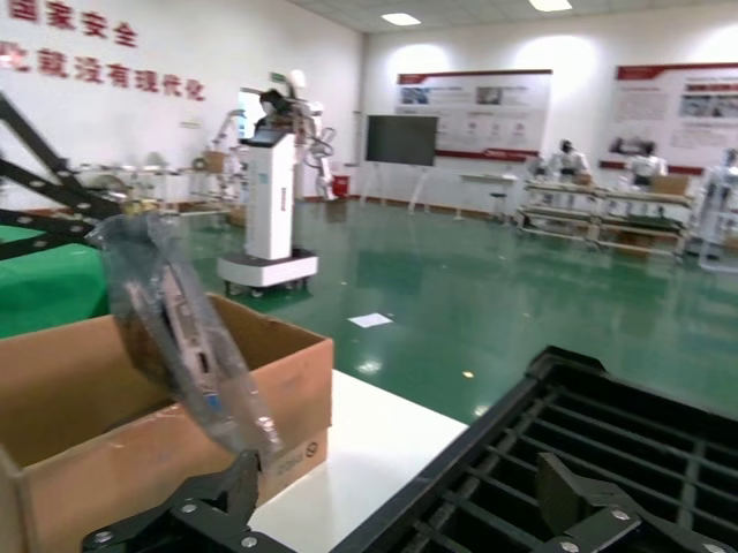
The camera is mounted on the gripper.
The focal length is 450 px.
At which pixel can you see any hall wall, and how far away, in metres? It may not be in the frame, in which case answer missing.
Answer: (80,51), 5.14 m
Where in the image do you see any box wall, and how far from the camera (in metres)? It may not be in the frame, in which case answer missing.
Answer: (288,457), 0.50 m
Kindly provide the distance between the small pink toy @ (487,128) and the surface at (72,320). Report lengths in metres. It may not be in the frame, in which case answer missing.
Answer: missing
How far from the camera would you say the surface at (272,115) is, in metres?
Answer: Around 3.37 m.
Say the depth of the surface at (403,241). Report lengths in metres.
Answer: Around 5.36 m.
